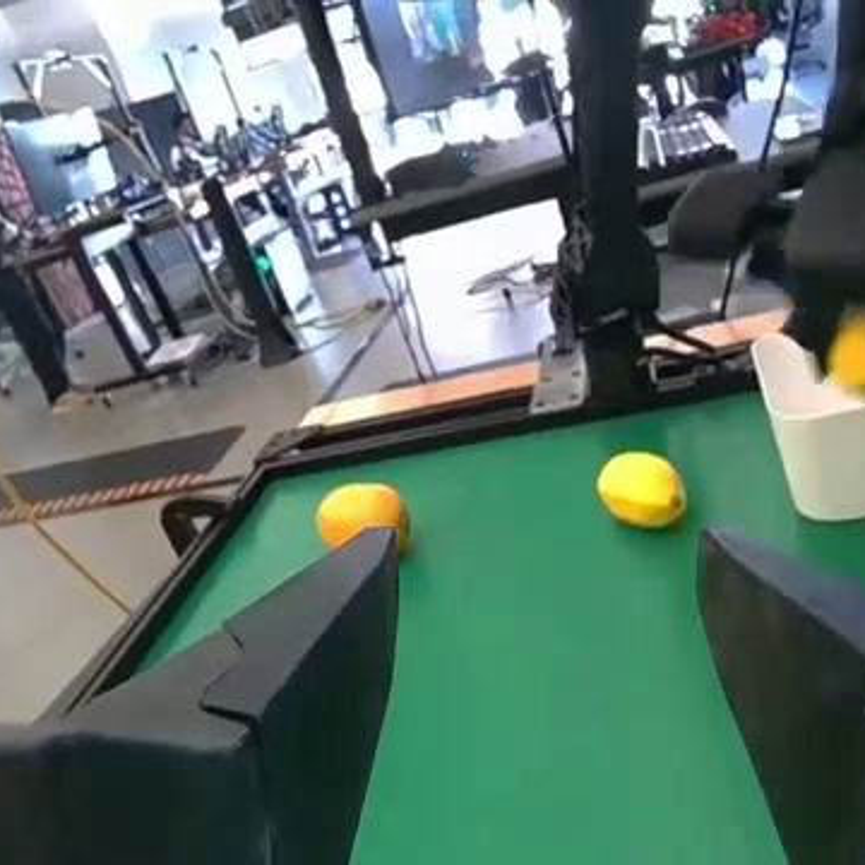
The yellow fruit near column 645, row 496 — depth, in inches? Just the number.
20.4
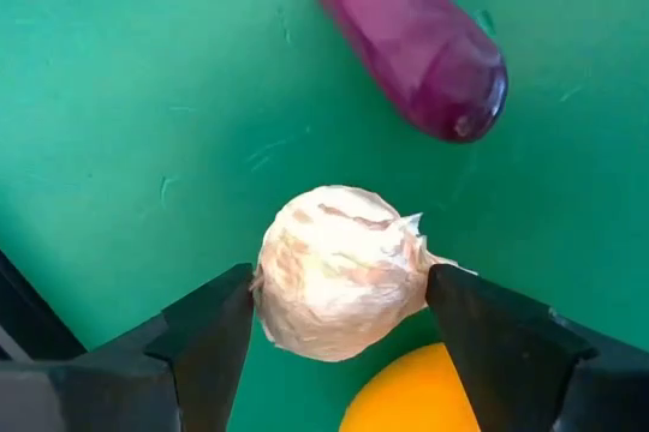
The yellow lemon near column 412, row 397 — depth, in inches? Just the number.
4.2
